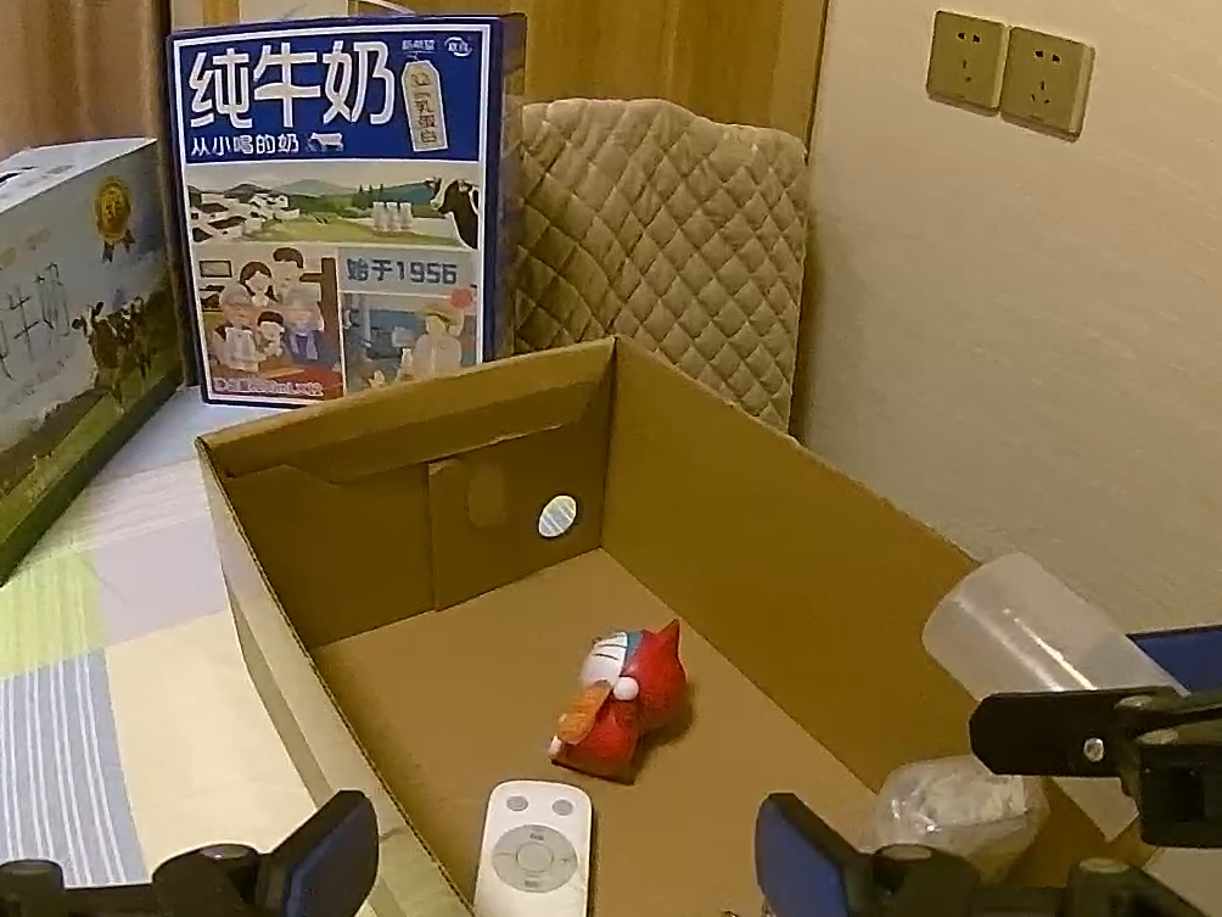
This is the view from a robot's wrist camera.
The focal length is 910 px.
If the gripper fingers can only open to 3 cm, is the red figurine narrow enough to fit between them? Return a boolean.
false
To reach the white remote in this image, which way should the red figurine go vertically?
down
